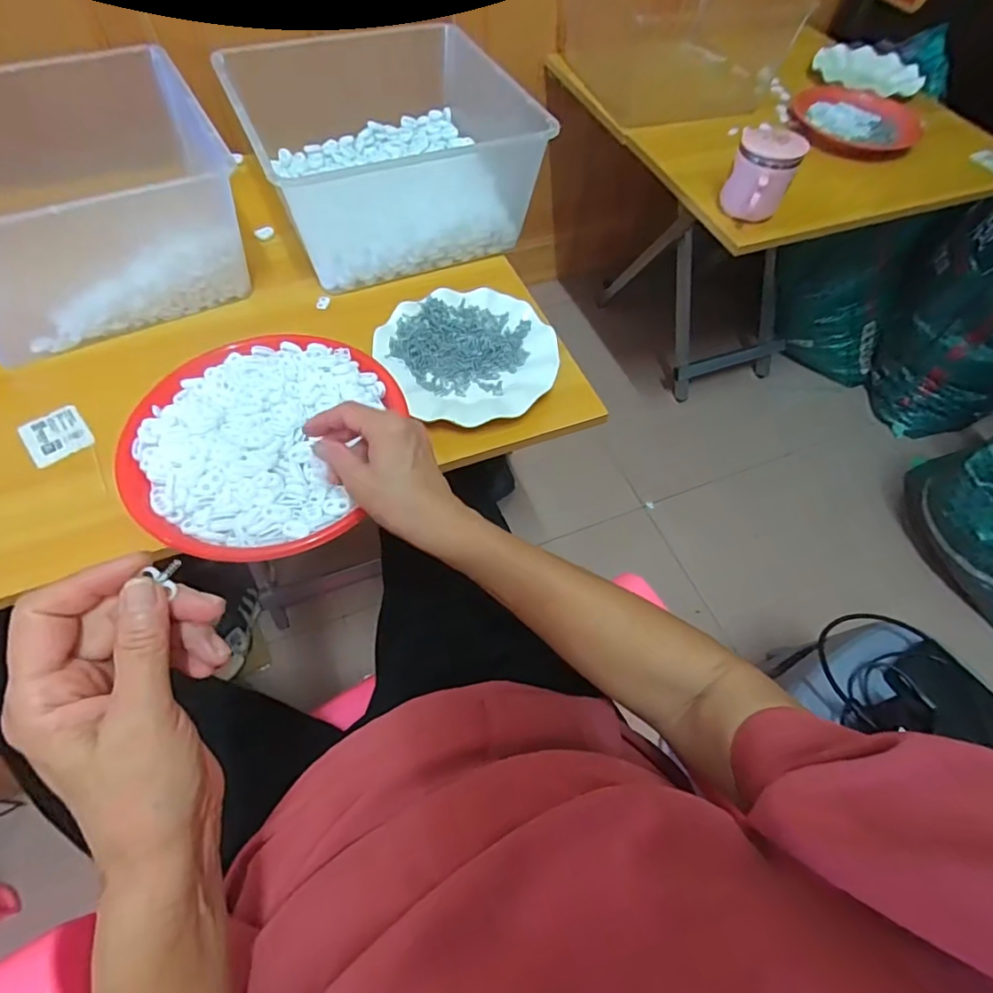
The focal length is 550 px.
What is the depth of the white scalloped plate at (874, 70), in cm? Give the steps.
Edge pixels: (813, 56), (925, 82)
Physical size ~ 21.2 cm
Apparent size = sqrt((925 - 813)**2 + (82 - 56)**2) = 115 px
Distance = focal length * physical size / apparent size = 550 * 21.2 / 115 = 101.4 cm
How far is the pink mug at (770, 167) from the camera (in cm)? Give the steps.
Edge pixels: (779, 126), (745, 222)
Physical size ~ 13.1 cm
Apparent size = sqrt((779 - 745)**2 + (222 - 126)**2) = 102 px
Distance = focal length * physical size / apparent size = 550 * 13.1 / 102 = 70.6 cm
